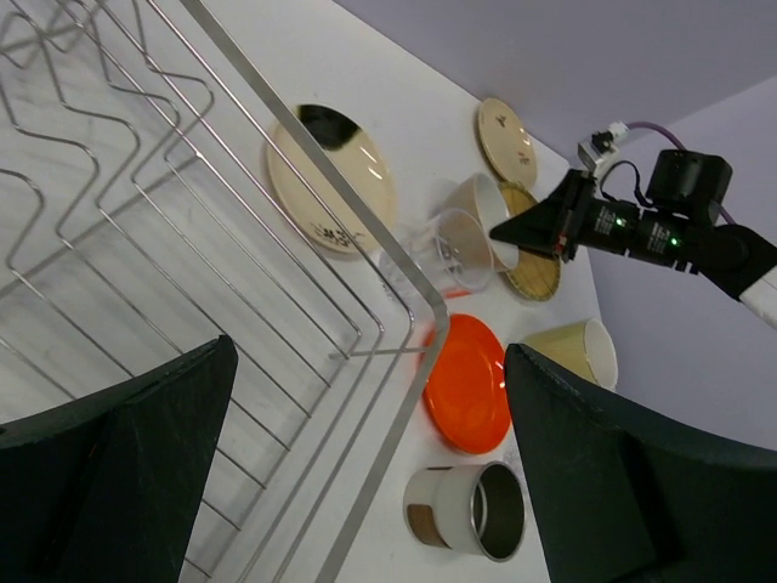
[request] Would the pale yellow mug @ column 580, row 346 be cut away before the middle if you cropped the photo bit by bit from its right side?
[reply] Yes.
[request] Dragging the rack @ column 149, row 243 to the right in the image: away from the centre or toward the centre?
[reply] Toward the centre.
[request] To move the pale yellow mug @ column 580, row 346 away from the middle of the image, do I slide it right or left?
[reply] Right.
